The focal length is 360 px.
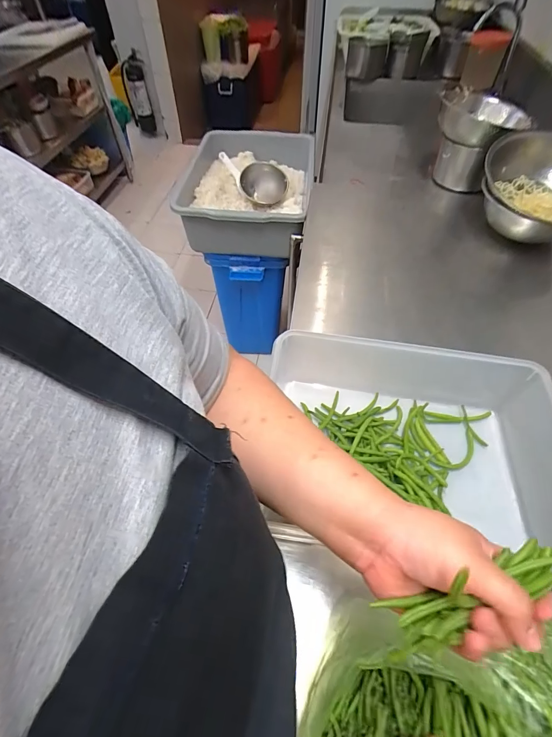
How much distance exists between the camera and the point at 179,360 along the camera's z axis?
0.712 feet

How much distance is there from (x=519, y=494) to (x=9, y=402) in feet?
1.77

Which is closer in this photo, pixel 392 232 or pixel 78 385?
pixel 78 385

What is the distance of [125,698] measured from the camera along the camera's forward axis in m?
0.14

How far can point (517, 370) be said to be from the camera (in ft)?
1.55

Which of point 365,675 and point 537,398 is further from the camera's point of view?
point 537,398

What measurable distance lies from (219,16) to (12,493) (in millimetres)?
2746

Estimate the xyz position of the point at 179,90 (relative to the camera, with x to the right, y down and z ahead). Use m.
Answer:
(-0.571, -1.647, 2.116)

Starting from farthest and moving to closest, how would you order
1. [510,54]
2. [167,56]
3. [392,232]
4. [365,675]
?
[167,56], [510,54], [392,232], [365,675]

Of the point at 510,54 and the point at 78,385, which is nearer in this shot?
the point at 78,385

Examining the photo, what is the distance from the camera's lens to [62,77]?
1.75 m

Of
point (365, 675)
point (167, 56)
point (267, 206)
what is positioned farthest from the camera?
point (167, 56)

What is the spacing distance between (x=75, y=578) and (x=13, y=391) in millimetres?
79

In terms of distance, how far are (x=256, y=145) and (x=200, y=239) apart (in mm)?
524

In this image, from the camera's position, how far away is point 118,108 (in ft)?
6.59

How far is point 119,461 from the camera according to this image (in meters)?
0.17

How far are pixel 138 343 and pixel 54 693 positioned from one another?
5.85 inches

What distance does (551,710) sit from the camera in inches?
10.70

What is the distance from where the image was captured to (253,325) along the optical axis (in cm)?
136.5

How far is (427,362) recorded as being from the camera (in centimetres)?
49.0

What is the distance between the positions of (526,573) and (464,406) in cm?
33.5

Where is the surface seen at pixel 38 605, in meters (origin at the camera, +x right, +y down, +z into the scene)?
(-0.088, 0.088, 0.133)

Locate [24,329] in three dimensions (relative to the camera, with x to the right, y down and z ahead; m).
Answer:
(-0.103, -0.016, 0.147)
